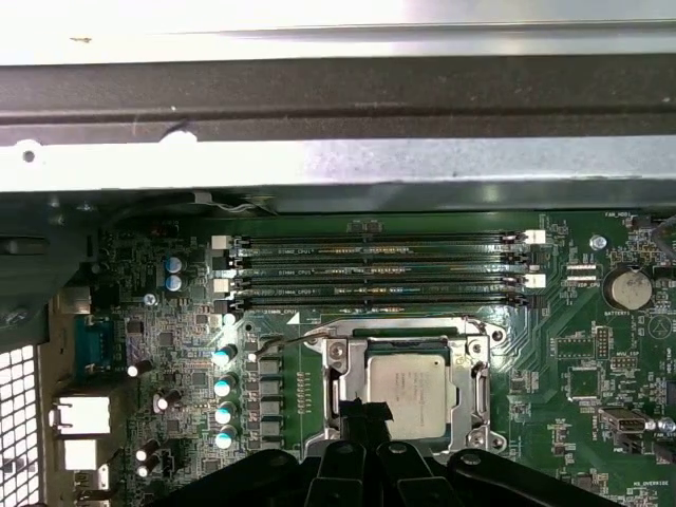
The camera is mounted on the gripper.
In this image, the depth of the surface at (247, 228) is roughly 21.1 centimeters.
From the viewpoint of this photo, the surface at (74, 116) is 6.2 centimeters away.
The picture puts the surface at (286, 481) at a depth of 9.8 centimeters.
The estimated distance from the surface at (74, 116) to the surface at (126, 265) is 16.7 centimeters.
